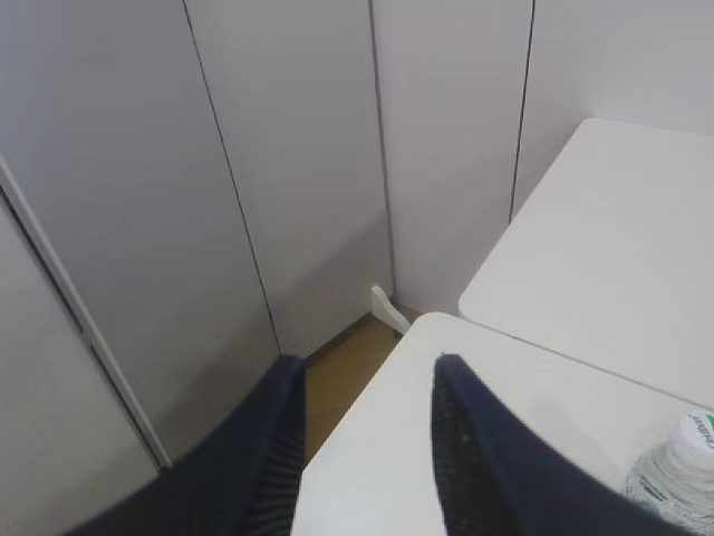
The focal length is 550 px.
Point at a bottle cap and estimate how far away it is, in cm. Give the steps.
Location: (693, 436)
Endpoints: (692, 410), (692, 466)
Apparent size = 466 - 410 = 56 px
Actual size ~ 3.2 cm
Depth = focal length * actual size / apparent size = 550 * 3.2 / 56 = 31.4 cm
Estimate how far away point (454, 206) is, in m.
1.354
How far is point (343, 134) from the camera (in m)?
1.243
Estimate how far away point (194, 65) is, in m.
0.925
